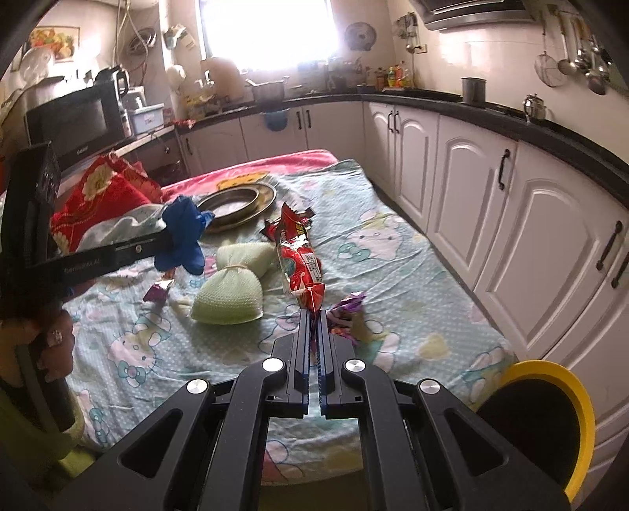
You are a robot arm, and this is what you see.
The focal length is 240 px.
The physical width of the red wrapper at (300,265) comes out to 0.9 in.
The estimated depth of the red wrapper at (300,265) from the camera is 5.8 in.
